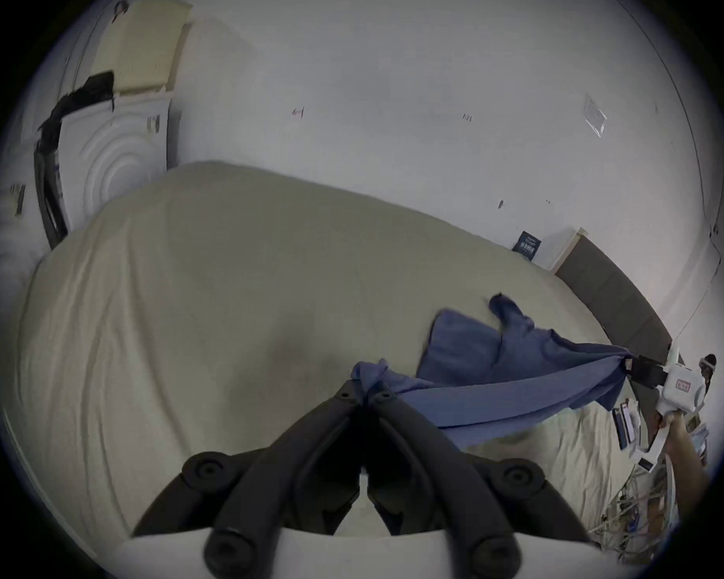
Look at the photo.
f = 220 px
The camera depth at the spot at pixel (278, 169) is 816 millimetres.
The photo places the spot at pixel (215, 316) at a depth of 249 millimetres.
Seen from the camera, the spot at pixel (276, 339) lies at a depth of 256 millimetres.
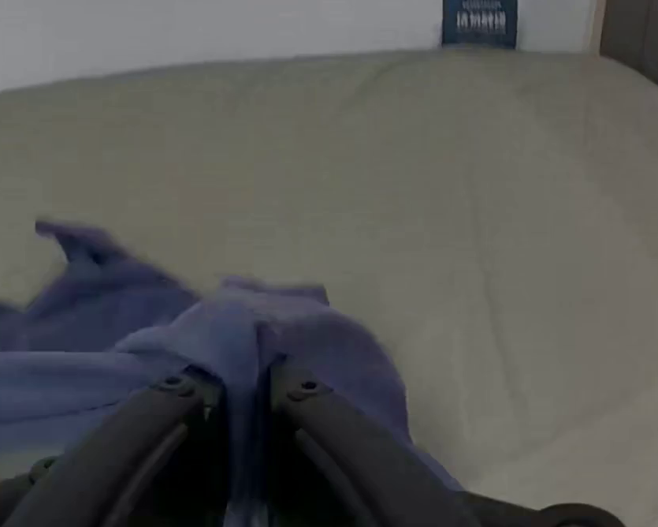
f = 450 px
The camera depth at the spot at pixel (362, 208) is 430 millimetres.
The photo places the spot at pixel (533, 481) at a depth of 243 millimetres.
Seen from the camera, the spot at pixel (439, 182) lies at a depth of 458 millimetres.
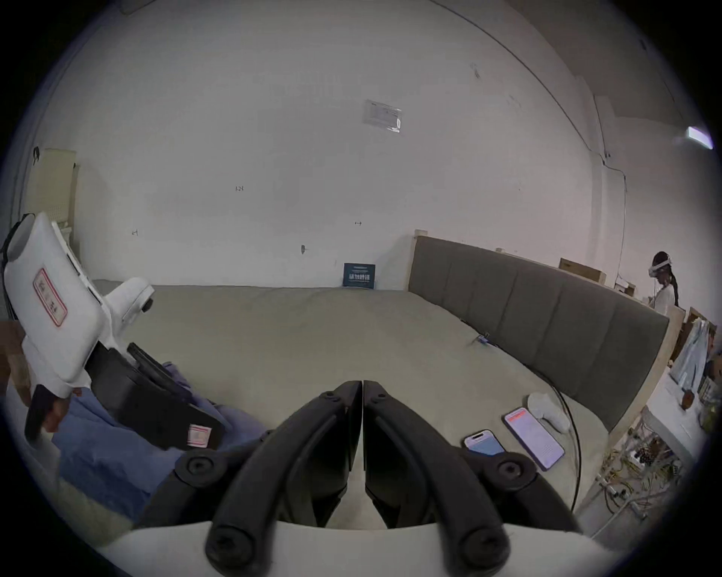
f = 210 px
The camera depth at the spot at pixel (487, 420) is 323 millimetres.
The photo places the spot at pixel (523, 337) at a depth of 485 millimetres.
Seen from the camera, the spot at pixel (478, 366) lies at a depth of 481 millimetres.
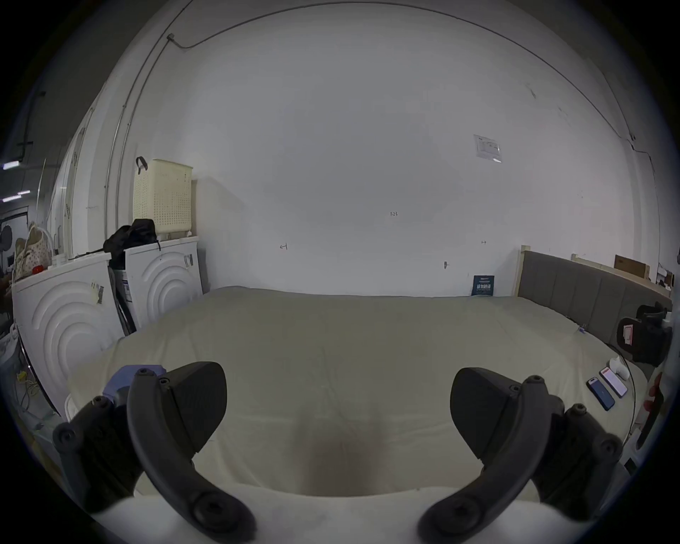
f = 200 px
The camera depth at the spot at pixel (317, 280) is 1187 millimetres.
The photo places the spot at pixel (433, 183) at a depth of 1011 millimetres.
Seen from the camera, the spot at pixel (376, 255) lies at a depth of 1128 millimetres.
